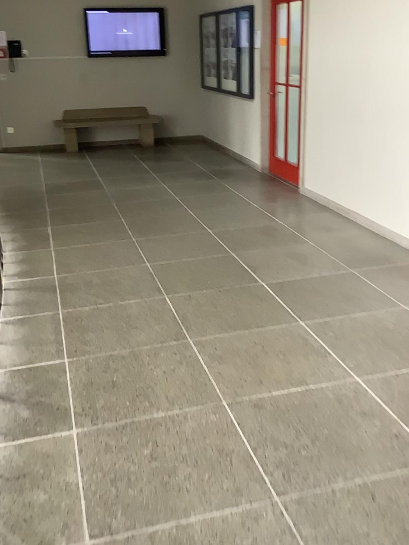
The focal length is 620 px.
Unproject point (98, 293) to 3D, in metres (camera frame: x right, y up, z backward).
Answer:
(-0.72, -0.15, -4.28)

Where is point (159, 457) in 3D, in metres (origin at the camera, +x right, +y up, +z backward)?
(-0.18, -0.75, -2.59)

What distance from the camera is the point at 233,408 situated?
291 centimetres

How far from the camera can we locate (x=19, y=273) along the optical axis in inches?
185

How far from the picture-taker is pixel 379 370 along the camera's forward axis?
3187 mm

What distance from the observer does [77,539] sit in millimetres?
2190

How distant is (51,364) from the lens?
3.36 meters

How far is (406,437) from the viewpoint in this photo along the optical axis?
265cm

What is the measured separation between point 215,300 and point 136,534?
206 cm

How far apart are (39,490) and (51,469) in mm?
120

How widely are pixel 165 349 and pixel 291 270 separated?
1423 mm

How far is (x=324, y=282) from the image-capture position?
4308 millimetres

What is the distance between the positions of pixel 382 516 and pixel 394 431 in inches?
20.5

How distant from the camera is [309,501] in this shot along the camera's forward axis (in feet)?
7.62

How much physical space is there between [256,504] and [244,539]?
176mm

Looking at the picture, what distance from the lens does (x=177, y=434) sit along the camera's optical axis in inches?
107

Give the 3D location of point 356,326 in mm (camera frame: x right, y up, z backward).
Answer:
(890, -314, -3668)
